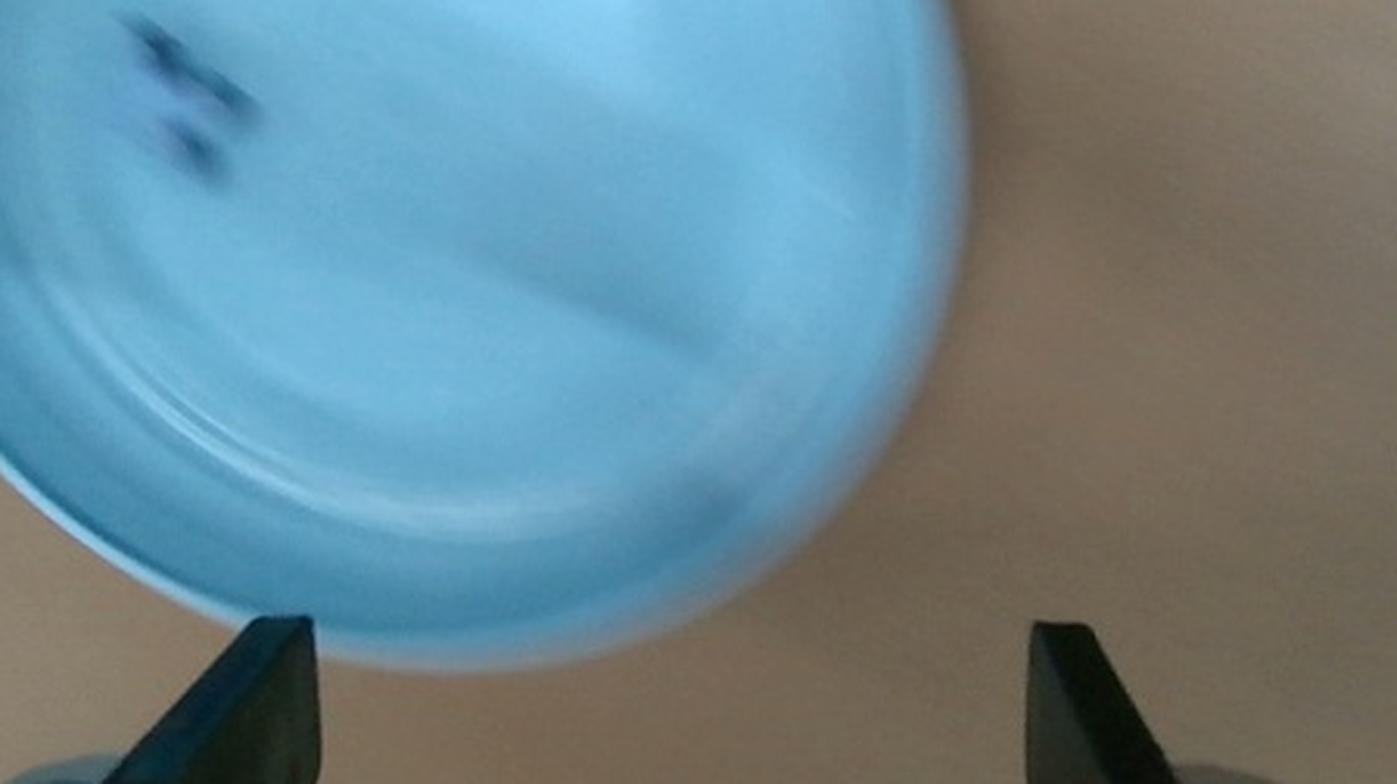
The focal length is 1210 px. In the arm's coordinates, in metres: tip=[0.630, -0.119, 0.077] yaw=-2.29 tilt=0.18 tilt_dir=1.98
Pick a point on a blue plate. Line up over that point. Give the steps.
Blue plate: pixel (381, 73)
Where the gripper would land: (718, 482)
Error right in the picture ≈ -0.062 m
Error up in the picture ≈ 0.076 m
Picture right, in the arm's axes = (cos(yaw), sin(yaw)) = (cos(-2.29), sin(-2.29)) = (-0.659, -0.752)
Picture up, in the arm's axes = (-sin(yaw), cos(yaw)) = (0.752, -0.659)
Move = error right * picture right + error up * picture up = -0.062 * (-0.659, -0.752) + 0.076 * (0.752, -0.659) = (0.098, -0.003) m
Target = tip + move = (0.630, -0.119) + (0.098, -0.003) = (0.728, -0.122) m
Length of the move = sqrt(0.098^2 + (-0.003)^2) = 0.098 m
Already lined up (within 0.02 m)? 0.098 >= 0.02, so no
